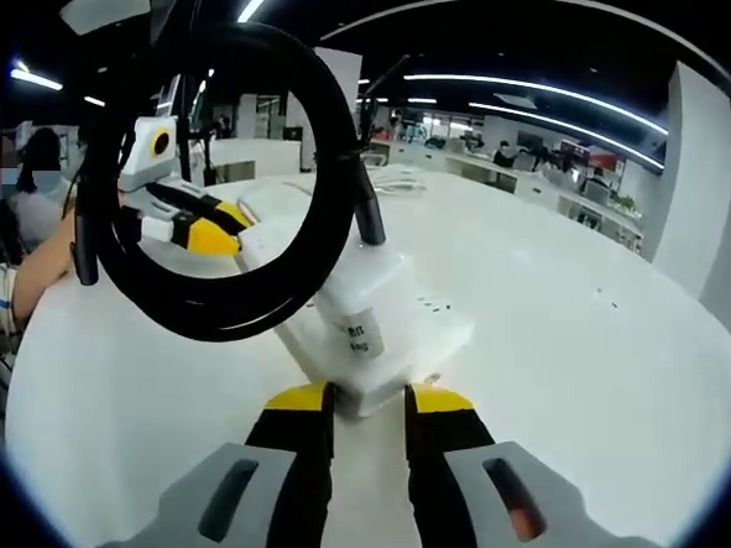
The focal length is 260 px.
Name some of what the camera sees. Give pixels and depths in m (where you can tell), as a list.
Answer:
- looped cable (226,175)
- block charger (363,301): 0.091 m

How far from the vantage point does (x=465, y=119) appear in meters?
4.067

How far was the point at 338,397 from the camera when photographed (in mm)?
118

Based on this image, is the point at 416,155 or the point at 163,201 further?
the point at 416,155

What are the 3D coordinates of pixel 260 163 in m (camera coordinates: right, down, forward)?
(-0.827, -0.860, 1.809)

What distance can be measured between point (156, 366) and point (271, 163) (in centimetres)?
205.5

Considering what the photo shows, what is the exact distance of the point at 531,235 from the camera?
0.422m

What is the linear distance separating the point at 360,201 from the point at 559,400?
173mm

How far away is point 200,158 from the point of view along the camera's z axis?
143.9 cm

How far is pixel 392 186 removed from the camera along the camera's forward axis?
0.499m

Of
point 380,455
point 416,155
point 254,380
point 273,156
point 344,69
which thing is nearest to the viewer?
point 380,455

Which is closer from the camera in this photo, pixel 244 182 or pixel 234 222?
pixel 234 222

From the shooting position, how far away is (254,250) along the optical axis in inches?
8.26

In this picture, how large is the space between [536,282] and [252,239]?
12.07 inches

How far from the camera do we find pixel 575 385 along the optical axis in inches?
5.16

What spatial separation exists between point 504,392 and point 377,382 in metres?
0.088

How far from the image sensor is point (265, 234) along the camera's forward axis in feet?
0.752

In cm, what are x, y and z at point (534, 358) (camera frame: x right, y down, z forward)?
(12.5, 6.3, 15.8)
